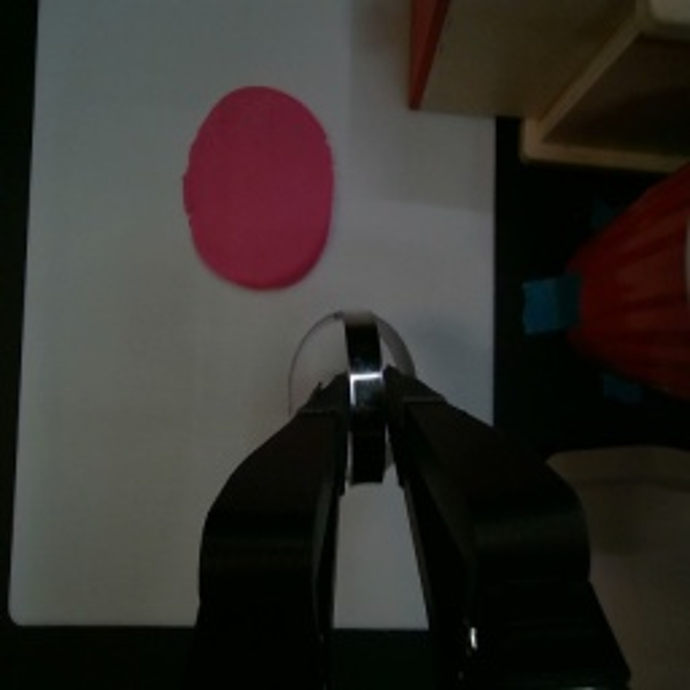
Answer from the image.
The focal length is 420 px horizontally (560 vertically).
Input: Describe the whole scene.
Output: A black two-fingered gripper holds a round tool with a shiny metal handle above a white board, where a flattened oval of pink dough lies. To the right are a ridged red object with bits of blue tape near it and a pale container, with wooden box-like items at the top right. The lighting is dim and the surface around the board is dark.
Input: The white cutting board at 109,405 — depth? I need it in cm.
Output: ~23.7 centimeters
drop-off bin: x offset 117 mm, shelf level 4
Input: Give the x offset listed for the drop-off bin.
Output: 117 mm
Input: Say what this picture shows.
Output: A black gripper holds a shiny metal ring-shaped tool over a white board with a flat piece of pink dough on it.
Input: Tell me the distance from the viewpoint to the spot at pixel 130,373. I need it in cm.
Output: ~23.8 centimeters
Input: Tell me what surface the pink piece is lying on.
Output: It is lying on a white board set on a dark surface.
